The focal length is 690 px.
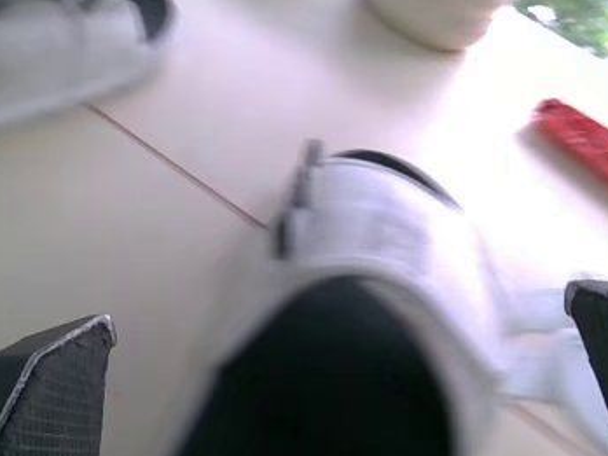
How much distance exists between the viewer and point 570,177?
0.421 metres

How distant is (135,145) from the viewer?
0.275m

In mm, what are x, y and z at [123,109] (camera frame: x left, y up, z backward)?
(77, 50, -289)

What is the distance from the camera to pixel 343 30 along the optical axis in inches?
17.09

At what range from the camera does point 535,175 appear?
15.89 inches

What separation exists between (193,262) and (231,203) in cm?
4.3

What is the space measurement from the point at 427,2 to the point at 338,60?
0.273 ft

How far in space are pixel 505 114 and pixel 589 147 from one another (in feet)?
0.181

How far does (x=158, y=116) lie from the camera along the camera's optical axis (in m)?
0.295

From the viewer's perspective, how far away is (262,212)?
10.92 inches

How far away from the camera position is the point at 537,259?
33.6 cm

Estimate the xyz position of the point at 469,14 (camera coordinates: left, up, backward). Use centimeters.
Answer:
(-10.5, 13.6, -44.8)

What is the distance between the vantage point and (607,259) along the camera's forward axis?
1.199 ft

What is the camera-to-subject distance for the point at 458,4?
44.1 centimetres

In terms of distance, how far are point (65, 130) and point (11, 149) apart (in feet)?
0.089

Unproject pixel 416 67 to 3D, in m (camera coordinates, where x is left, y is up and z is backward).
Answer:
(-0.071, 0.101, -0.442)
